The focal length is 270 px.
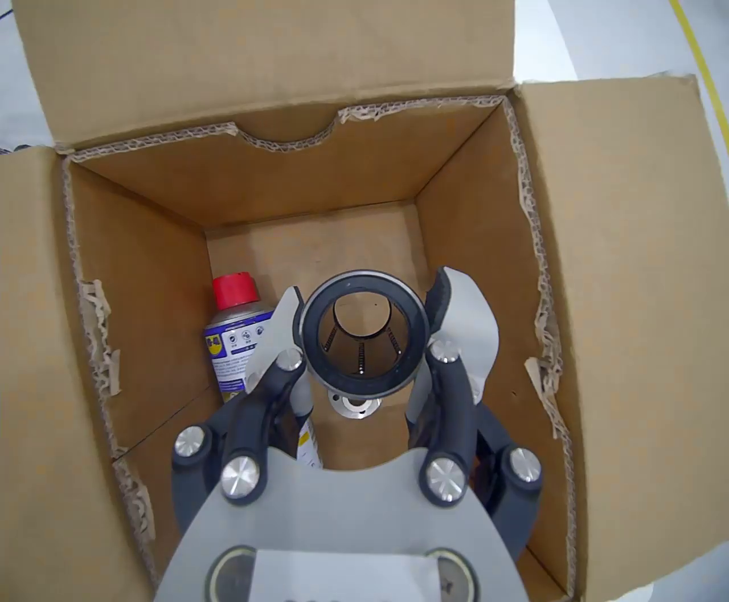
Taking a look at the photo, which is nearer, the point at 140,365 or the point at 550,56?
the point at 140,365

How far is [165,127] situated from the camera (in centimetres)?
12.2

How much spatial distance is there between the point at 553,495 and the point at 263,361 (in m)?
0.19

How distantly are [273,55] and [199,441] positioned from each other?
0.500 feet

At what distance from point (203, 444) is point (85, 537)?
126mm

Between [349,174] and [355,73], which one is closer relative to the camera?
[355,73]

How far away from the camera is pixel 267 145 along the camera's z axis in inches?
5.82

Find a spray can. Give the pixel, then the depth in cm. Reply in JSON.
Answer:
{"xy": [237, 337], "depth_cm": 21.0}

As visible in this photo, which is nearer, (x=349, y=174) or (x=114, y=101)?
(x=114, y=101)

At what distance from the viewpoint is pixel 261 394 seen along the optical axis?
7.9cm

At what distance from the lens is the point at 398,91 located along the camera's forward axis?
0.13 metres

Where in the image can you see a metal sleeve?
(371,356)

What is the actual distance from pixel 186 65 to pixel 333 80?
6.5cm

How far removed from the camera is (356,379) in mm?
101

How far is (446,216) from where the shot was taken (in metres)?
0.22

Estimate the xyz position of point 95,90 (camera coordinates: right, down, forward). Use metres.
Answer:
(-0.116, -0.091, 0.110)

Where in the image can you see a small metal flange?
[355,406]

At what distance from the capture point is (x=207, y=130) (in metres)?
0.13

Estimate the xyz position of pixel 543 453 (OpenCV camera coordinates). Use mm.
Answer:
(114, 97, 155)

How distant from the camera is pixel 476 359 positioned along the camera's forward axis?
0.280 feet
